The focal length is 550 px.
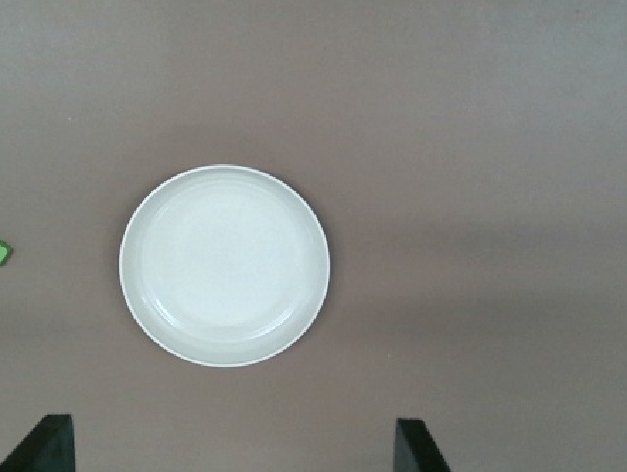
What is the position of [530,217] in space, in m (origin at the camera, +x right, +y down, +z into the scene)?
(0.213, -0.018, 0.555)

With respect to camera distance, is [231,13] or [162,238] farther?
[162,238]

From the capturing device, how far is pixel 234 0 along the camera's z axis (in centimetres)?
48.4

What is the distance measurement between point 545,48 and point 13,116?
499 mm

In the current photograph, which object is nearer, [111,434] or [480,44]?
[480,44]

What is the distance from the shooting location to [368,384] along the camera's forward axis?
0.578m

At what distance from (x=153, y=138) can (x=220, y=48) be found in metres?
0.103

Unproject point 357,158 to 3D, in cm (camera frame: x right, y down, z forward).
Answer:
(4.1, -7.4, 52.6)

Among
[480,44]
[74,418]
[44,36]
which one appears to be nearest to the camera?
[44,36]

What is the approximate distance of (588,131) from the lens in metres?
0.542

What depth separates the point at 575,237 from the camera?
56.4cm

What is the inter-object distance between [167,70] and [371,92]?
0.189 metres

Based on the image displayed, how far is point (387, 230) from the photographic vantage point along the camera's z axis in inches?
21.43

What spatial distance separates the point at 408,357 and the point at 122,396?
0.299m

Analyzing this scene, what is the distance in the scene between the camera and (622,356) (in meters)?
0.597

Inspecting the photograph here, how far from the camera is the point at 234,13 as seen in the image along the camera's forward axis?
1.596 feet

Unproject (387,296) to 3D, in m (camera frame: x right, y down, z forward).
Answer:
(0.073, 0.061, 0.559)

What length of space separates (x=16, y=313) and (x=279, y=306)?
0.866ft

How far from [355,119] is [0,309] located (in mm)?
396

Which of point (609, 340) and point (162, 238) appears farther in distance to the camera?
point (609, 340)

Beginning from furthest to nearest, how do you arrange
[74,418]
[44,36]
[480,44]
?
[74,418]
[480,44]
[44,36]

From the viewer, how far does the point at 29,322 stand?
53.0 cm

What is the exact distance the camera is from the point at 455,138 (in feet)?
1.743
